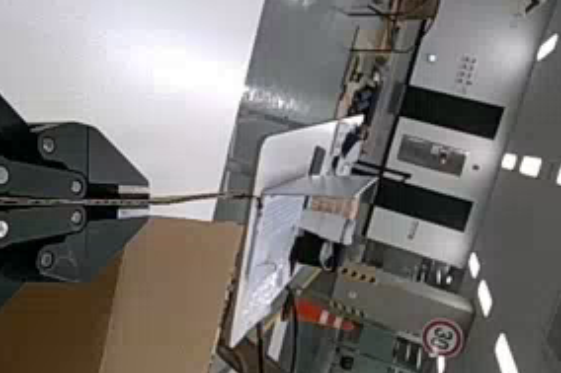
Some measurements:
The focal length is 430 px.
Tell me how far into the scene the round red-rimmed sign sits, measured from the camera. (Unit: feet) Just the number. 16
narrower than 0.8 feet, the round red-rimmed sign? No
